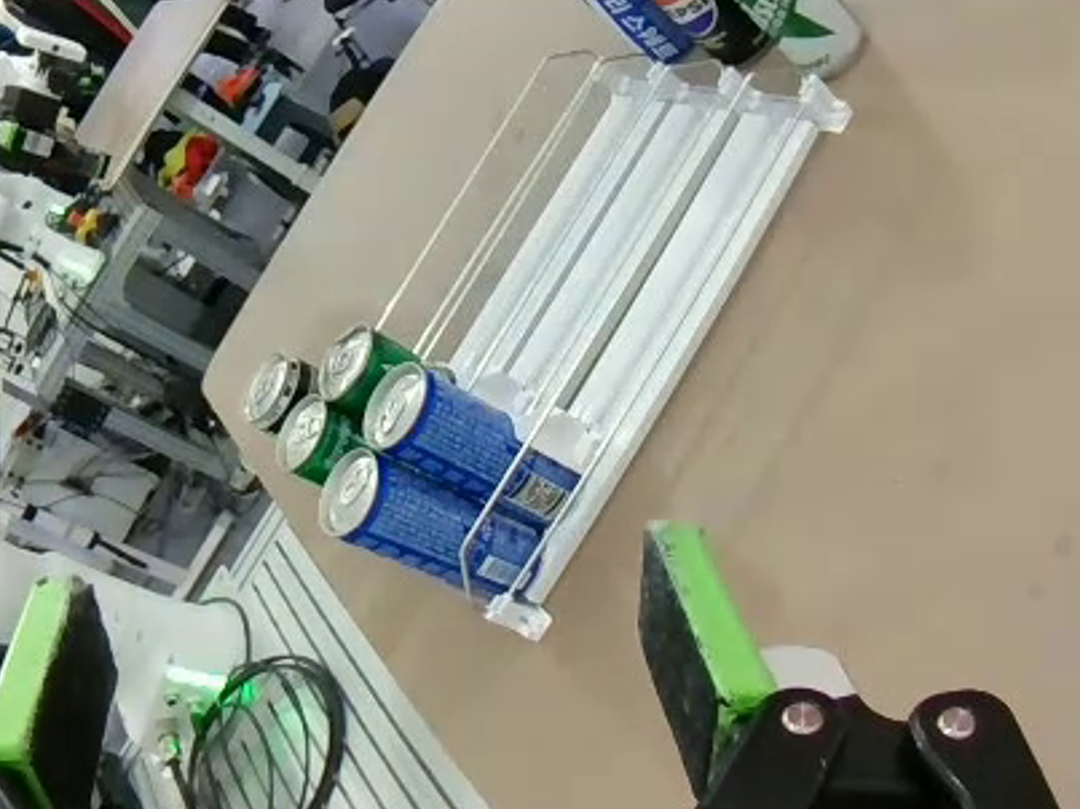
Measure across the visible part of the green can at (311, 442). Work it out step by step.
True size ≈ 4.9 cm
Endpoints: (286, 468), (341, 413)
Apparent size = √((341 - 286)² + (468 - 413)²) = 78 px
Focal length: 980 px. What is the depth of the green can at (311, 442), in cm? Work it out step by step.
Distance from the camera = focal length × true size / apparent size = 980 × 4.9 / 78 = 61.6 cm
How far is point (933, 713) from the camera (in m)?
0.093
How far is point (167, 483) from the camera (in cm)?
346.8
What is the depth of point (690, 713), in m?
0.114
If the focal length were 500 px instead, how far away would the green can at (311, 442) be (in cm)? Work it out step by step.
Distance from the camera = focal length × true size / apparent size = 500 × 4.9 / 78 = 31.4 cm
